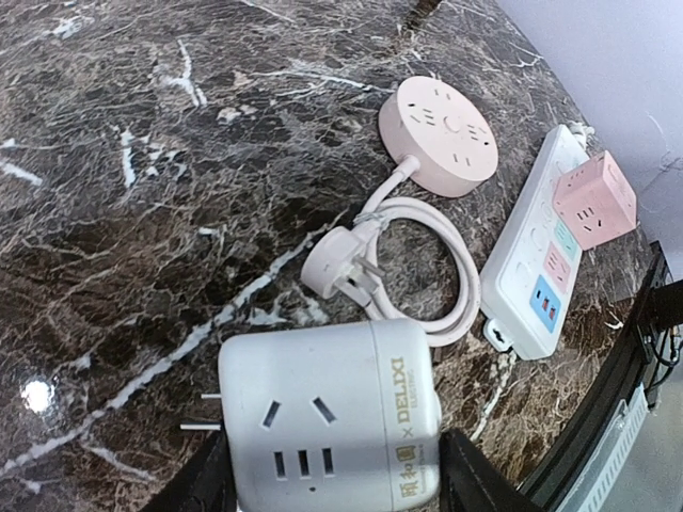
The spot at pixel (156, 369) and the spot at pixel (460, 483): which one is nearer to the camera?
The spot at pixel (460, 483).
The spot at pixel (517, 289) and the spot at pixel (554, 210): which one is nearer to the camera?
The spot at pixel (517, 289).
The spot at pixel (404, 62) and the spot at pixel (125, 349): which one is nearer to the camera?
The spot at pixel (125, 349).
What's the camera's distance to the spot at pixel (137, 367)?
~0.153 m.
